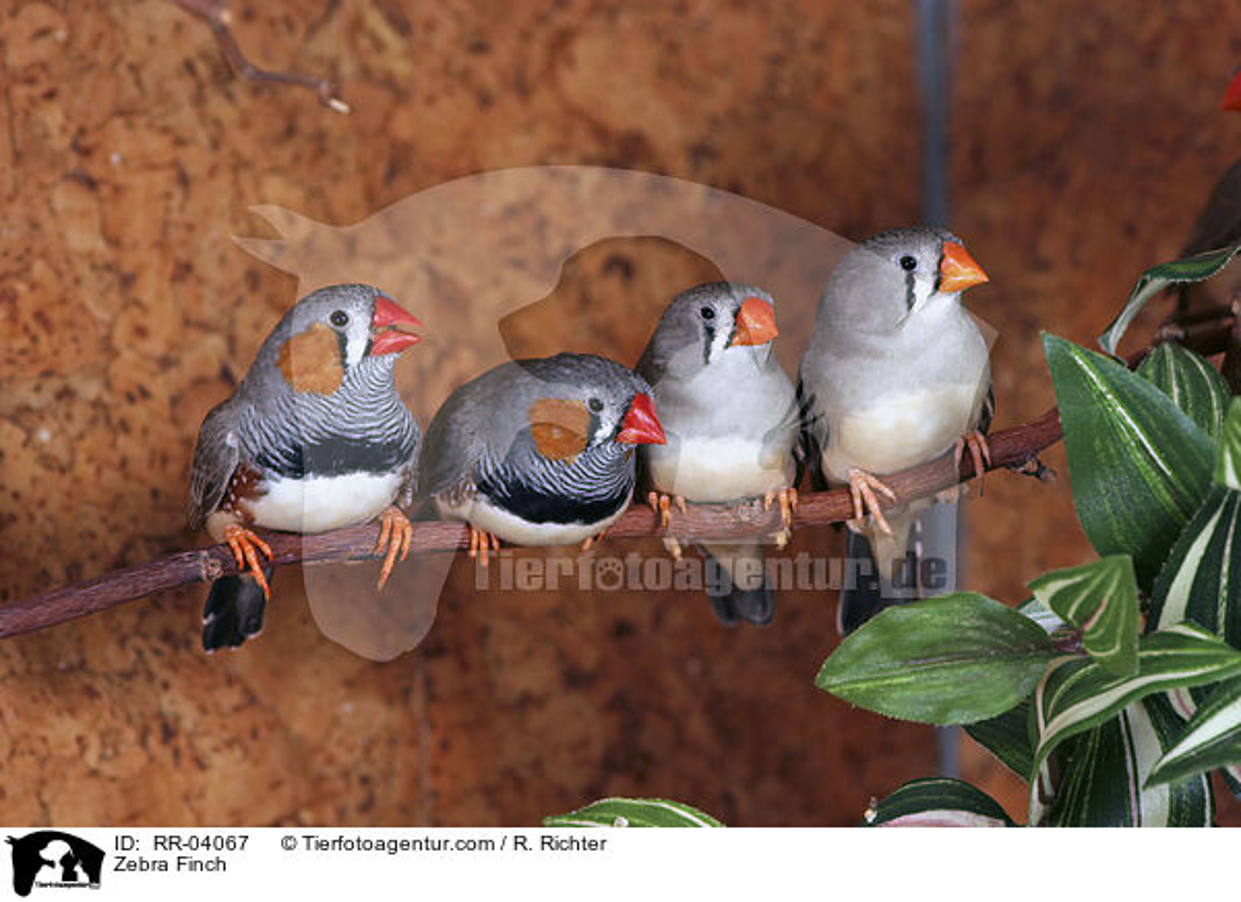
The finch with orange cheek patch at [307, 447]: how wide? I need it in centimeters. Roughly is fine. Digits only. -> 5
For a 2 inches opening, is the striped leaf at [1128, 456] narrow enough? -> Yes
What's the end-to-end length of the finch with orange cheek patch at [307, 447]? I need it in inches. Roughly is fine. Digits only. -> 4
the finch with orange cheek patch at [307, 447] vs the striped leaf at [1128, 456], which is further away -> finch with orange cheek patch
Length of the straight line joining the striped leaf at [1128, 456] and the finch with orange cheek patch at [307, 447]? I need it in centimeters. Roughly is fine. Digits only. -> 19
